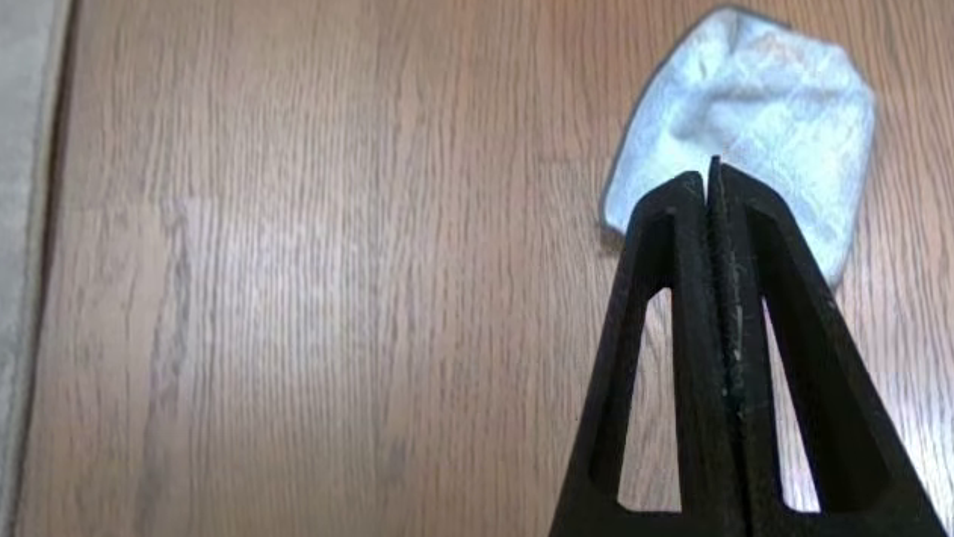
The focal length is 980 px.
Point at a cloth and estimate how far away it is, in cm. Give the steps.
Location: (755, 111)
Edges: (633, 113), (868, 166)
Size in the image = sqrt((868 - 633)^2 + (166 - 113)^2) = 241 px
True size: about 17.6 cm
Distance from the camera = focal length * true size / size in the image = 980 * 17.6 / 241 = 71.6 cm
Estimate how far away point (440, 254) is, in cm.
73.3
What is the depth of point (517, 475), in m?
0.677
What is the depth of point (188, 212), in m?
0.764
